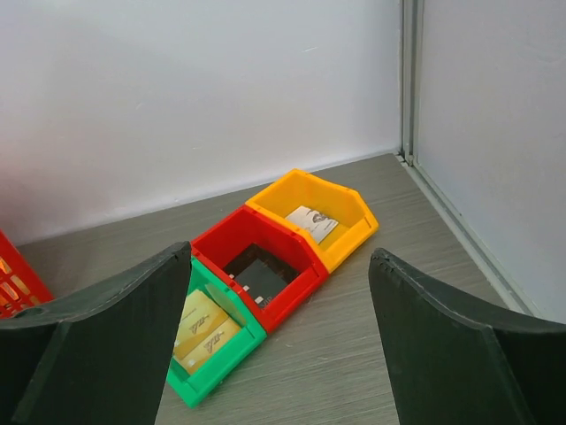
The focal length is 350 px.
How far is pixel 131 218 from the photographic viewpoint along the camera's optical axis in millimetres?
754

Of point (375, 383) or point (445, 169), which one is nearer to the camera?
point (375, 383)

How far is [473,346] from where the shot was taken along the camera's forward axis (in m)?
0.07

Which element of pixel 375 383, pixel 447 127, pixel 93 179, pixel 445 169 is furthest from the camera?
pixel 93 179

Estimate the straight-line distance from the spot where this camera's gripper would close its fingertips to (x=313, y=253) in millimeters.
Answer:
338

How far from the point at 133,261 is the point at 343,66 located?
0.54 metres

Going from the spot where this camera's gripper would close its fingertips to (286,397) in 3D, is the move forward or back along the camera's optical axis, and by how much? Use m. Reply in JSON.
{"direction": "forward", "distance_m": 0.248}

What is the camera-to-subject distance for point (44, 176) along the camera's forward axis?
719 millimetres

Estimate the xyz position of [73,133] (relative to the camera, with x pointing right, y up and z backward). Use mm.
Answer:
(-411, 154, -671)

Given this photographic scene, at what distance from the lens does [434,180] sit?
64.9cm

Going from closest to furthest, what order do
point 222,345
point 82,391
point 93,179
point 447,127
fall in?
point 82,391 → point 222,345 → point 447,127 → point 93,179

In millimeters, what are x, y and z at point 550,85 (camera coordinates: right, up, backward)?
(259, 123, -334)

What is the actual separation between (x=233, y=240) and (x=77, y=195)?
42.4 cm

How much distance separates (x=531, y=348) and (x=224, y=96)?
67.5cm

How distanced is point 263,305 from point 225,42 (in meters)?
0.45

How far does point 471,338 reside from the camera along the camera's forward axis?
69 millimetres

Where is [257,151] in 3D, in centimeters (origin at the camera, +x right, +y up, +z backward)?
(-5.7, 12.9, -74.2)

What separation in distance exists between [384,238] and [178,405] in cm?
37.4

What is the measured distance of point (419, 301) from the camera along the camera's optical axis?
3.72 inches

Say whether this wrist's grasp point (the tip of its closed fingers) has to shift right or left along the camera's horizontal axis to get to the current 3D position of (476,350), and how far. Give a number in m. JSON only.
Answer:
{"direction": "right", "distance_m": 0.040}

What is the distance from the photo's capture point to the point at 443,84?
547mm

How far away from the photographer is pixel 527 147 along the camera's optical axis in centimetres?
38.5

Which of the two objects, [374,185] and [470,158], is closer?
[470,158]

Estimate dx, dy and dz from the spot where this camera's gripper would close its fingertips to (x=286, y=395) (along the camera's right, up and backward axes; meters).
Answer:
(0.006, -0.194, -0.250)

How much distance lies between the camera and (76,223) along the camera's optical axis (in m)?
0.78

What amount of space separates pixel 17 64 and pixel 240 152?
413mm

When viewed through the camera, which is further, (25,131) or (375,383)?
(25,131)
